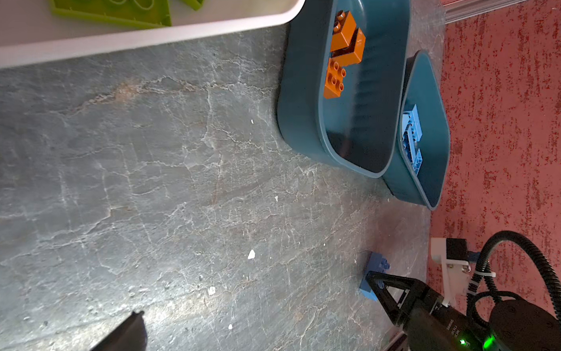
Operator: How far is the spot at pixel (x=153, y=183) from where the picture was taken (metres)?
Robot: around 0.193 m
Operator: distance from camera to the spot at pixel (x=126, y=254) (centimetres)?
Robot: around 18.2 cm
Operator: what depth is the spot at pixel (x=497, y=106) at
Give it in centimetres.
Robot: around 66.7 cm
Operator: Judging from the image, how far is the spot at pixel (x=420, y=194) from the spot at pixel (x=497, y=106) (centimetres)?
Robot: around 43.3 cm
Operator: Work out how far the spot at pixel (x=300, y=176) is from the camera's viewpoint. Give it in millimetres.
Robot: around 310 mm
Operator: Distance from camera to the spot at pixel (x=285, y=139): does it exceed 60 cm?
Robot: no
